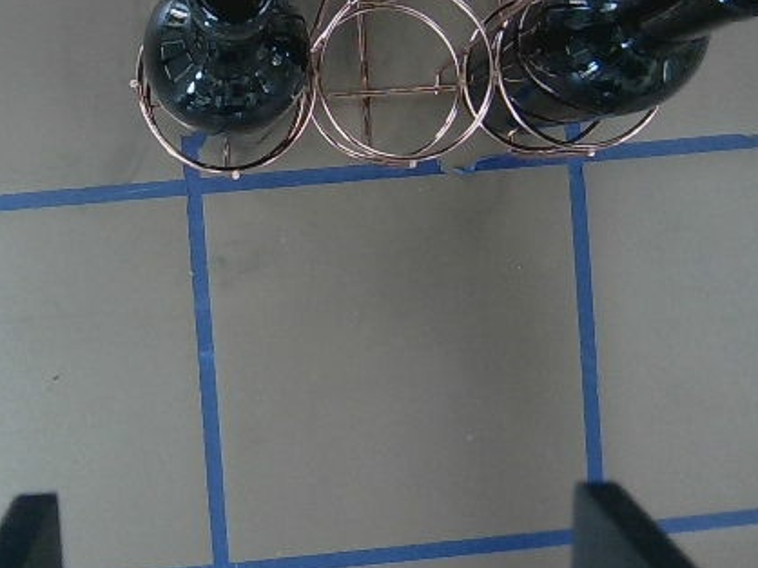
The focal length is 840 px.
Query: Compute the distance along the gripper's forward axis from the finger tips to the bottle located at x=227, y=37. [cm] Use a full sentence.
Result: To be level with the bottle located at x=227, y=37, the gripper must still advance 11.3 cm.
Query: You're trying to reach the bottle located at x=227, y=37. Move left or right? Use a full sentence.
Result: Aligning the TCP with the bottle located at x=227, y=37 requires a shift to the left.
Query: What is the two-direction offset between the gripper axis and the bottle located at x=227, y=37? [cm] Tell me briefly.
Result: You'd move 1.9 cm to the left and 9.9 cm up.
